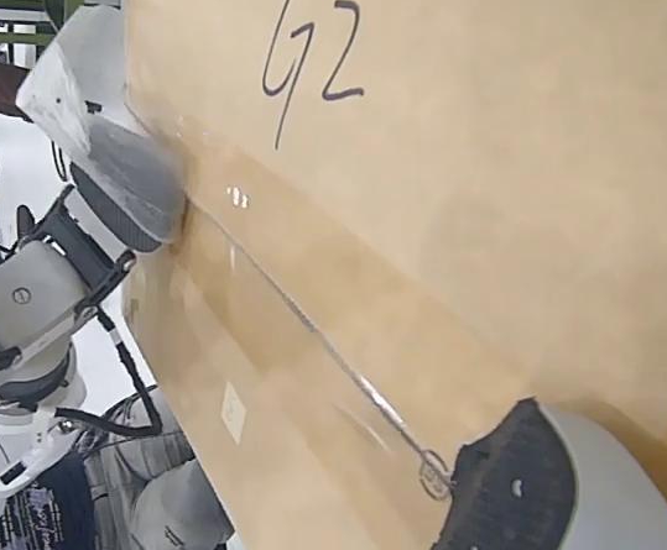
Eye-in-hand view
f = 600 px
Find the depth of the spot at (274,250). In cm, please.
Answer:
17.7 centimeters.
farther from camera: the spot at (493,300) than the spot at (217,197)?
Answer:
No.
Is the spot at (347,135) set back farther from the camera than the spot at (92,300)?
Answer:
No.
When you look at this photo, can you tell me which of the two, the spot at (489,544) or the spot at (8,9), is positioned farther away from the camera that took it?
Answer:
The spot at (8,9).
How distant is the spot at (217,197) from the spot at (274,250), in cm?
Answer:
4.2 centimeters.
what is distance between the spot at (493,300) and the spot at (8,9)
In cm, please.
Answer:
219.6 centimeters.
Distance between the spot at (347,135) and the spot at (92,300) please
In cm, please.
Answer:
17.7 centimeters.
